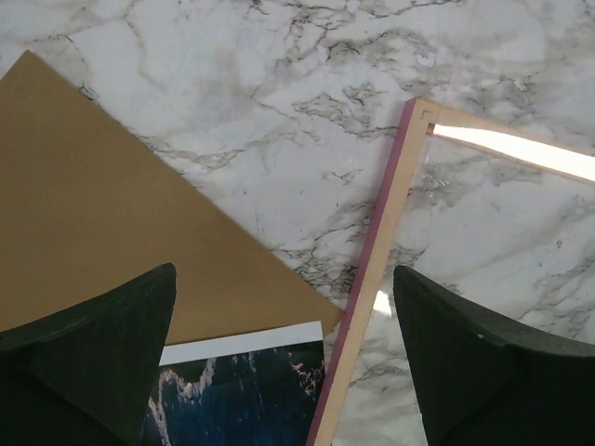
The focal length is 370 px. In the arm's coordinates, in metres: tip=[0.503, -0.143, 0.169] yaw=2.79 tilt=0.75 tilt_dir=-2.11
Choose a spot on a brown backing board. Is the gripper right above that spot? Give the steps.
Brown backing board: at (98, 213)
Where the gripper would land: (260, 226)
Error right in the image ≈ -0.122 m
Error up in the image ≈ 0.014 m
Image right, in the arm's axes = (cos(yaw), sin(yaw)) = (cos(2.79), sin(2.79)) = (-0.939, 0.344)
Image up, in the arm's axes = (-sin(yaw), cos(yaw)) = (-0.344, -0.939)
Move = error right × image right + error up × image up = -0.122 × (-0.939, 0.344) + 0.014 × (-0.344, -0.939) = (0.110, -0.055) m
New position = tip + move = (0.503, -0.143) + (0.110, -0.055) = (0.613, -0.198) m
Distance to move = √(0.110² + (-0.055)²) = 0.123 m
Lined up (within 0.02 m)? 0.123 ≥ 0.02, so no
